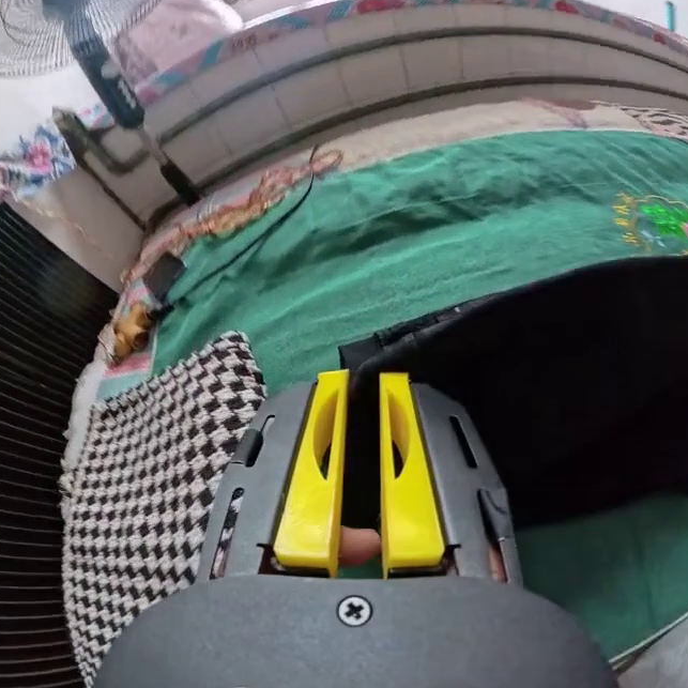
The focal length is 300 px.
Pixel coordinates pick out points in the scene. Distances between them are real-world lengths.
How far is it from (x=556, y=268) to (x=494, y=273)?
0.343ft

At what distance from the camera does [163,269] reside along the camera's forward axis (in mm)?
787

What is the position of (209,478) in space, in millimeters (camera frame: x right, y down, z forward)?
(-166, 158, 320)

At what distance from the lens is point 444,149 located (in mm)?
628

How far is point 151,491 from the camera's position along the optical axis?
13.97 inches

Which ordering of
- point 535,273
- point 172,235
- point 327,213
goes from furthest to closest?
point 172,235 > point 327,213 > point 535,273

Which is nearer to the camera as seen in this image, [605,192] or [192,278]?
[605,192]

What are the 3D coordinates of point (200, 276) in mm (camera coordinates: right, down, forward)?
(-345, -167, 679)

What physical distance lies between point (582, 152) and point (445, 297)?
1.864 ft

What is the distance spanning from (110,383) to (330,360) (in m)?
0.611

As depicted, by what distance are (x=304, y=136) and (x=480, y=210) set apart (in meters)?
1.164

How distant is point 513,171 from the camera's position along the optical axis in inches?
20.97

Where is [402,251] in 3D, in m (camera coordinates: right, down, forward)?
(0.106, -0.171, 0.539)

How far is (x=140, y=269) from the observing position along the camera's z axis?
905 millimetres

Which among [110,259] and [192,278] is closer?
[192,278]

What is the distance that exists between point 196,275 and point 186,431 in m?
0.446

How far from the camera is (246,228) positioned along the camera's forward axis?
0.704 metres

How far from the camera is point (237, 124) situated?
48.38 inches

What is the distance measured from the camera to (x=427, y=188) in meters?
0.568

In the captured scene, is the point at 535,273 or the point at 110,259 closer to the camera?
the point at 535,273

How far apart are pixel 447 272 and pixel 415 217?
0.503 ft

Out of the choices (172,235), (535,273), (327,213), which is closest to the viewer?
(535,273)

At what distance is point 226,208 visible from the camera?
2.751ft
